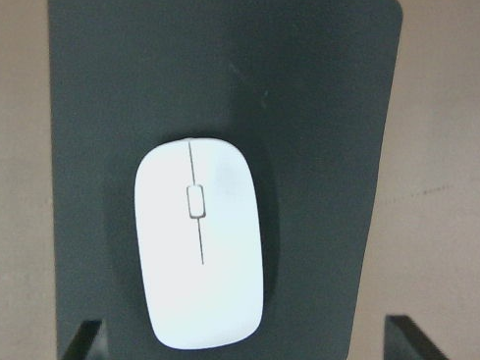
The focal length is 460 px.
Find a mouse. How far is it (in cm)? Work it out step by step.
Pixel: (196, 212)
Endpoints: (138, 250), (260, 236)
Apparent span = sqrt((260 - 138)^2 + (250 - 236)^2) = 123 px
Actual span ≈ 6.2 cm
Depth = focal length * actual span / apparent span = 460 * 6.2 / 123 = 23.2 cm
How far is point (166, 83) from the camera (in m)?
0.232
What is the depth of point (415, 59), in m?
0.241
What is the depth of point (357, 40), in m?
0.235
